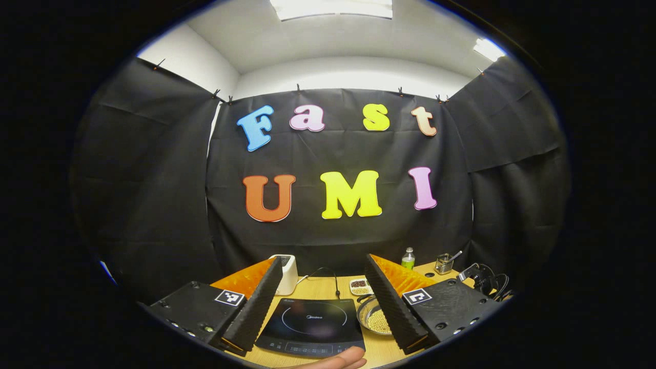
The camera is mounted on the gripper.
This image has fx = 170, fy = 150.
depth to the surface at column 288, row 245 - 0.819 metres
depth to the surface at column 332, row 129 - 0.919 metres
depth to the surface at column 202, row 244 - 0.646 metres
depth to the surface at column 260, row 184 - 0.842 metres
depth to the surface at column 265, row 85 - 1.381 metres
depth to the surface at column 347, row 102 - 0.955 metres
